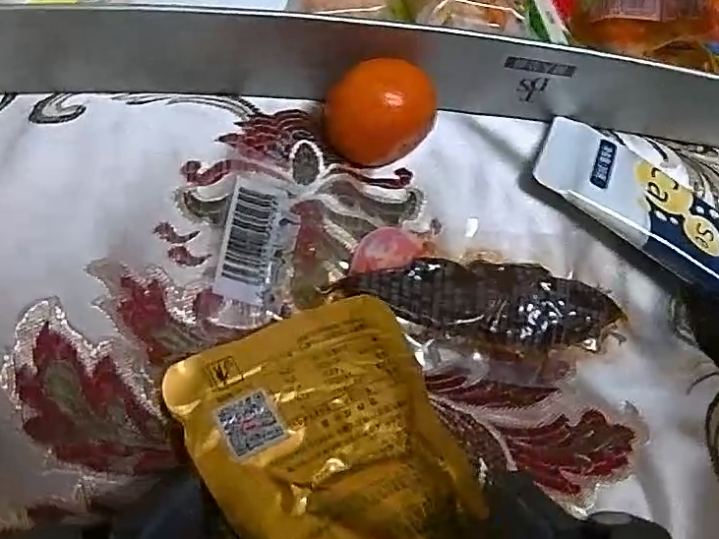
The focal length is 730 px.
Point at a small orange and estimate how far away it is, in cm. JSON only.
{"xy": [380, 110], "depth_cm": 20.1}
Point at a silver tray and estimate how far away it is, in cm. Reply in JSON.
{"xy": [247, 71], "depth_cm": 21.2}
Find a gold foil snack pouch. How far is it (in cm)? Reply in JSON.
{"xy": [326, 425], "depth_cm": 15.7}
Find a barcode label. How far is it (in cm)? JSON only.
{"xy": [252, 238], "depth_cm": 18.7}
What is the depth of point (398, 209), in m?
0.206
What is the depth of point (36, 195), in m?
0.176
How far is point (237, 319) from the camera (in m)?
0.177
